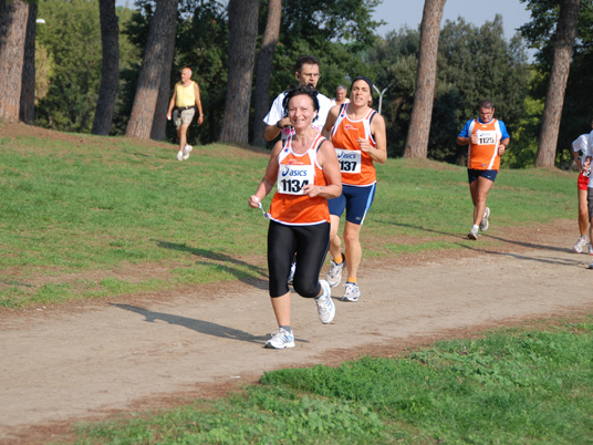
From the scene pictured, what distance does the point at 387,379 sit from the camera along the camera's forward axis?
9.62 meters

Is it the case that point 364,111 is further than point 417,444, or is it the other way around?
point 364,111

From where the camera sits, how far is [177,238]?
68.1ft

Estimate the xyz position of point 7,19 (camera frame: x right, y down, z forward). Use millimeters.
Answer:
(-6303, -4423, 32300)

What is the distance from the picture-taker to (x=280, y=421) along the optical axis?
313 inches

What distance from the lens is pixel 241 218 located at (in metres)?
25.0

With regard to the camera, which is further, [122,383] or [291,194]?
[291,194]

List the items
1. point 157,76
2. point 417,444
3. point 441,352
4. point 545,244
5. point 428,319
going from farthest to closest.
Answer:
point 157,76, point 545,244, point 428,319, point 441,352, point 417,444

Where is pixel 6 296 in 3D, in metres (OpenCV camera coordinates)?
(-2.65, 0.67, 13.52)

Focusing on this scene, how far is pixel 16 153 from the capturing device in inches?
1196

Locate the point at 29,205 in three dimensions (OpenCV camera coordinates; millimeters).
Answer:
(-3984, -256, 22105)

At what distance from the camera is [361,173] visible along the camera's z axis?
1575 cm

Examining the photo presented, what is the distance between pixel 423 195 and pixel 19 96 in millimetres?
10256

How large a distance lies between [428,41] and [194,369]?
43930 mm

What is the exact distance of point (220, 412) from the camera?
26.6 feet

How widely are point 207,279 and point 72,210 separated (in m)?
6.09

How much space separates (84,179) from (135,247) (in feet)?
29.2

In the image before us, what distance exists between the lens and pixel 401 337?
12.5 meters

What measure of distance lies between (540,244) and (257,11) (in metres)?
23.3

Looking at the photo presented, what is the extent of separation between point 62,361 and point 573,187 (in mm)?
42569

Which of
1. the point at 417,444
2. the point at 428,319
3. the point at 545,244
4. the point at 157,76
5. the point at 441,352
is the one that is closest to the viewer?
the point at 417,444

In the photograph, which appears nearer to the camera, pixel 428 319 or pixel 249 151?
pixel 428 319

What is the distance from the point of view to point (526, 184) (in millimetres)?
49812
